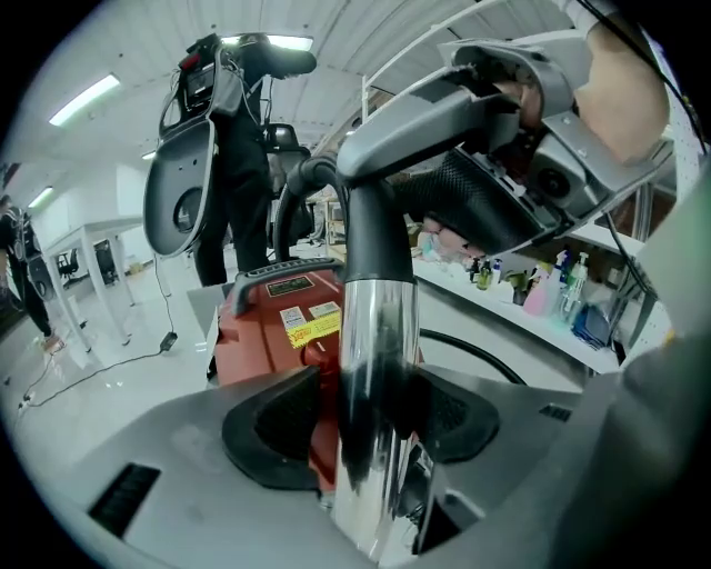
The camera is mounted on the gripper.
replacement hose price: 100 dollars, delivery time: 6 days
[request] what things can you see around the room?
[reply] there's a red machine, a shiny metal tube with a black and grey handle, white tables, a shelf of bottles, cables on the floor, ceiling lights and some people.
[request] Ranking the chrome wand tube near <371, 367> and pixel <249, 251> by distance from the camera, which comes out farther?
[reply] pixel <249, 251>
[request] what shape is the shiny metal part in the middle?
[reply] it's a long, straight cylinder.
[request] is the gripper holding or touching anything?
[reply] yes, its dark pads are closed around the shiny metal tube.
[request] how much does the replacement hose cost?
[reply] 100 dollars
[request] Please report the distance between the lens and pixel <244, 257>. Use inches.
[reply] 25
[request] How far off is pixel <377, 238> from whoever took this picture? Use inches.
[reply] 3
